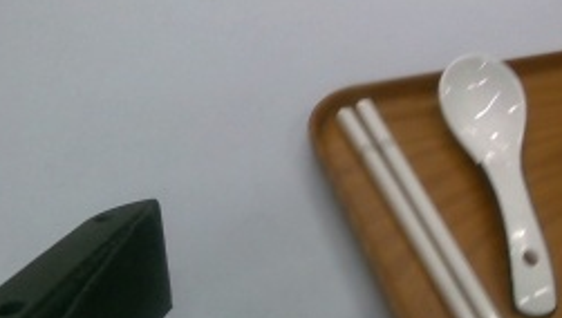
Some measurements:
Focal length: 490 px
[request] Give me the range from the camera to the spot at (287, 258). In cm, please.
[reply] From the viewpoint of this photo, the spot at (287, 258) is 18.6 centimetres away.
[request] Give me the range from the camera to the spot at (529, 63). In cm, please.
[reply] From the viewpoint of this photo, the spot at (529, 63) is 26.1 centimetres away.
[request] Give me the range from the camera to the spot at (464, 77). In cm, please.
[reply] From the viewpoint of this photo, the spot at (464, 77) is 23.4 centimetres away.
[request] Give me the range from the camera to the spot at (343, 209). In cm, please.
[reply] From the viewpoint of this photo, the spot at (343, 209) is 20.1 centimetres away.
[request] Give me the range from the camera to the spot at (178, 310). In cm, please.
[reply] From the viewpoint of this photo, the spot at (178, 310) is 17.0 centimetres away.
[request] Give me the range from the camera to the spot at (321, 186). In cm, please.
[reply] From the viewpoint of this photo, the spot at (321, 186) is 21.2 centimetres away.
